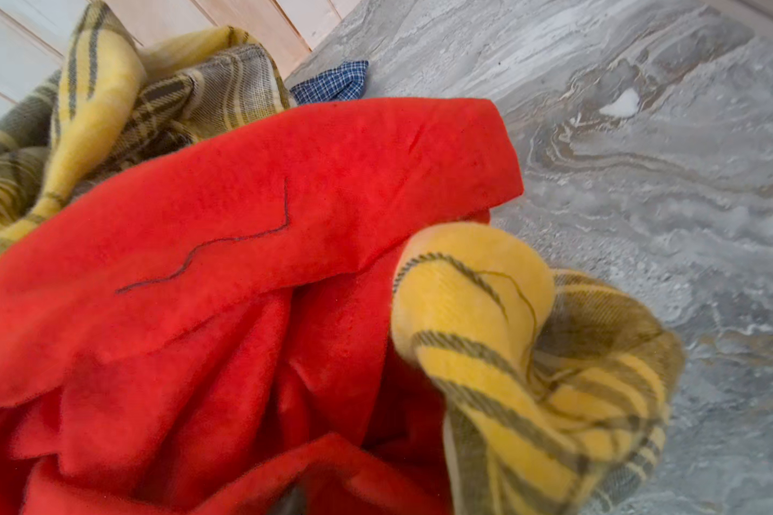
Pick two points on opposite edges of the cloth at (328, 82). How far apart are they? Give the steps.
Real span ≈ 6.6 cm
Opposite edges: (296, 85), (365, 79)
Span in the image = √((365 − 296)² + (85 − 79)²) = 69 px
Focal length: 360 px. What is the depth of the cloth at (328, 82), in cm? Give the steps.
Depth = focal length × real span ÷ span in the image = 360 × 6.6 ÷ 69 = 34.4 cm
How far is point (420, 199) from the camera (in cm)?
11.9
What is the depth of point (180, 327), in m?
0.096
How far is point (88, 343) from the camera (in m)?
0.093
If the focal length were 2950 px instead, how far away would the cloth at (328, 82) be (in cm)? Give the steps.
Depth = focal length × real span ÷ span in the image = 2950 × 6.6 ÷ 69 = 282.2 cm
